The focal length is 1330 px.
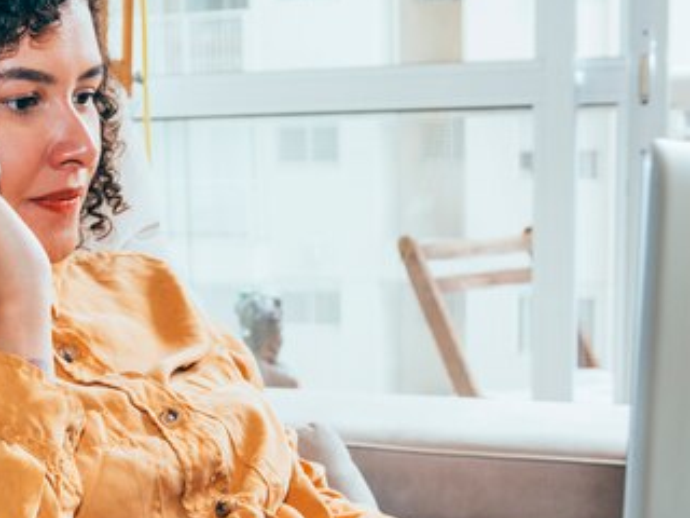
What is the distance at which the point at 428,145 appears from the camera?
110 inches

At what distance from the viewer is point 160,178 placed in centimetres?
300

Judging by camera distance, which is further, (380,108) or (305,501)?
(380,108)

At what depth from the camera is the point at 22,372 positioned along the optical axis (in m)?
0.96

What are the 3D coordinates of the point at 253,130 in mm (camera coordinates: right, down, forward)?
(-201, -280, 2906)

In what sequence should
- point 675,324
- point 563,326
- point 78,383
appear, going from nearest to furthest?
point 675,324 → point 78,383 → point 563,326

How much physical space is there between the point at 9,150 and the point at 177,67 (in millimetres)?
1849

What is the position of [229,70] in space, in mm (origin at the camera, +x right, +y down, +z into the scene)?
(-251, -410, 2893)

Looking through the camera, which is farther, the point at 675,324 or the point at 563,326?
the point at 563,326

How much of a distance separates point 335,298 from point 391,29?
0.59m

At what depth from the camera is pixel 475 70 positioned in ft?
8.86

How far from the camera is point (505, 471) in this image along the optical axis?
1.50 m

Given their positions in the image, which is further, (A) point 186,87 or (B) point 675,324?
(A) point 186,87

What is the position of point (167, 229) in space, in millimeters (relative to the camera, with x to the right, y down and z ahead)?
(-407, -67, 3028)

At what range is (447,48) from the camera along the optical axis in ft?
9.00

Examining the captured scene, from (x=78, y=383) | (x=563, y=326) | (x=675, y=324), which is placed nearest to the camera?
(x=675, y=324)

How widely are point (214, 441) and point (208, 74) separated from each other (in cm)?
186

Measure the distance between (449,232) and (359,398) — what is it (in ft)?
3.68

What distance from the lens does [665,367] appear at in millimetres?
669

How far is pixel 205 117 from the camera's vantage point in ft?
9.57

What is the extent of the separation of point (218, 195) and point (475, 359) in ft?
2.20

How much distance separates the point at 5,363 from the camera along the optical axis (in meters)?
0.96

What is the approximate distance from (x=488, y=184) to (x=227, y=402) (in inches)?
65.5
